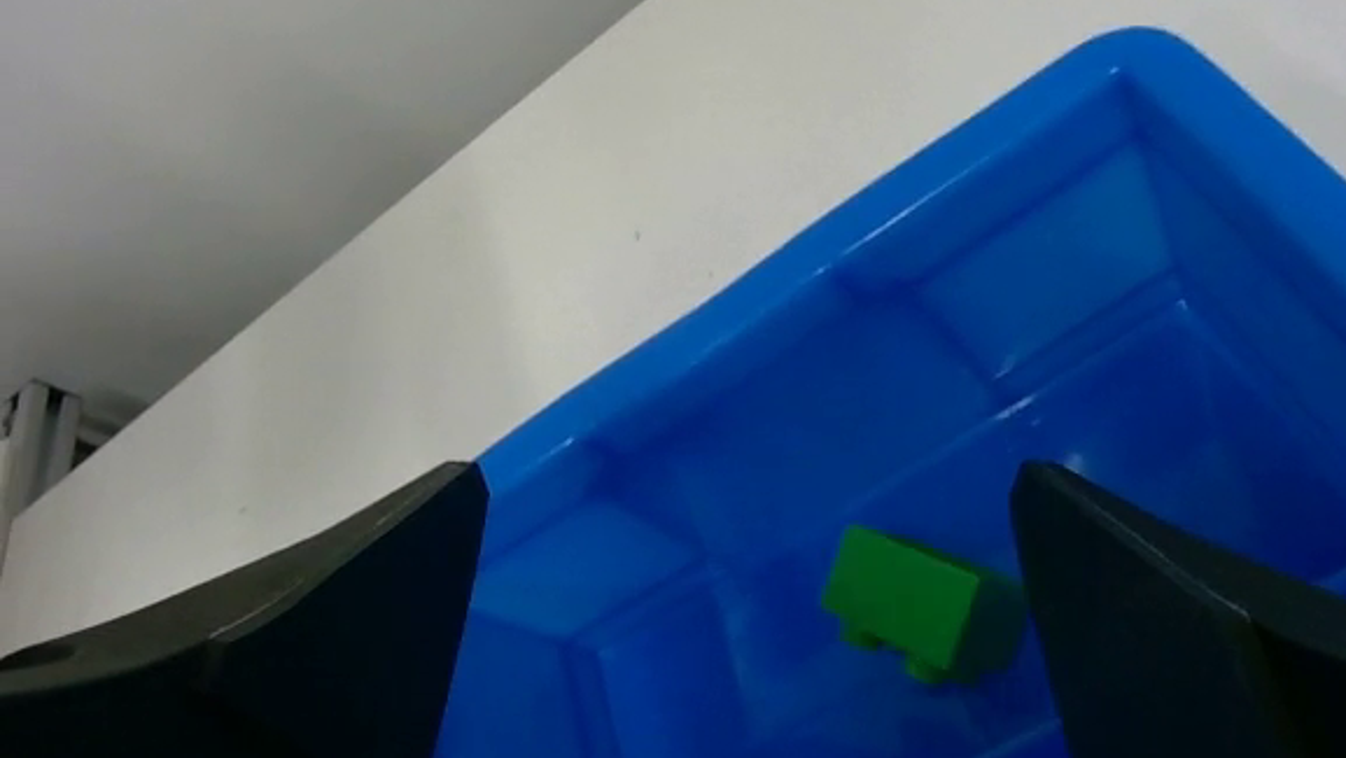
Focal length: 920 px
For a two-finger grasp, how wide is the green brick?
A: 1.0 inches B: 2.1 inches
A
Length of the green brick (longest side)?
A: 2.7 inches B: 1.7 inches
B
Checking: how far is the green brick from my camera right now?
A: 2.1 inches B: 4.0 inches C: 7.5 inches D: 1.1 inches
C
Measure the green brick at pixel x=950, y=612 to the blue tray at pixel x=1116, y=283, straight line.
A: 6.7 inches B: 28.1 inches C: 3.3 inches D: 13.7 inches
C
